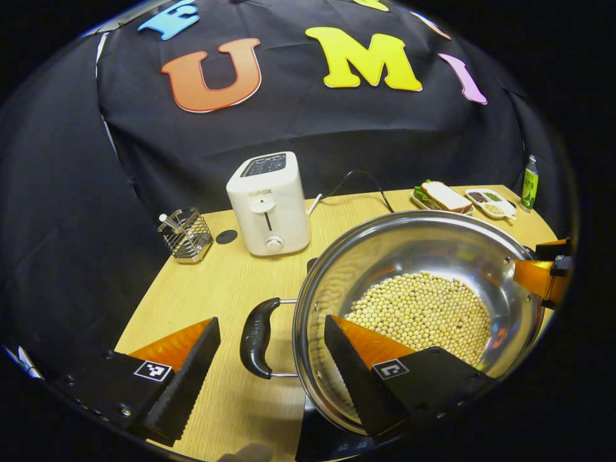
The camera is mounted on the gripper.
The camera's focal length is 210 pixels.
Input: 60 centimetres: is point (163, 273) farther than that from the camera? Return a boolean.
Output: False
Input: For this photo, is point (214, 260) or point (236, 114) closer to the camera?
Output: Point (214, 260).
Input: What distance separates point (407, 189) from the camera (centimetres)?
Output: Approximately 65.0 centimetres.
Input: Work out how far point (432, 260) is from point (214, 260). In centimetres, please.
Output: Approximately 37.3 centimetres.
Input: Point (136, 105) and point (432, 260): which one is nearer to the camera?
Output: Point (432, 260).
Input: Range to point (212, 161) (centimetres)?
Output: Approximately 52.2 centimetres.
